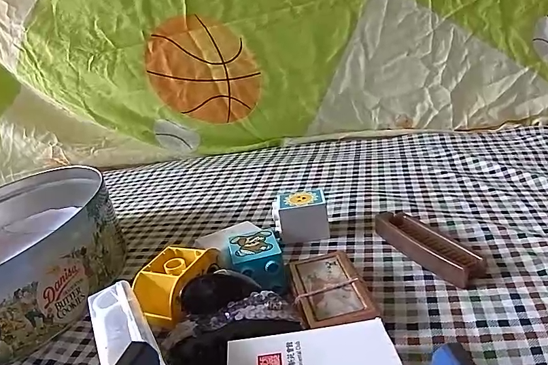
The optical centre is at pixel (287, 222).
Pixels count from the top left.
### Taking the camera as the origin, where is the brown bar? Express it as x, y, z in m along x right, y down, z forward.
(0.091, 0.010, 0.270)

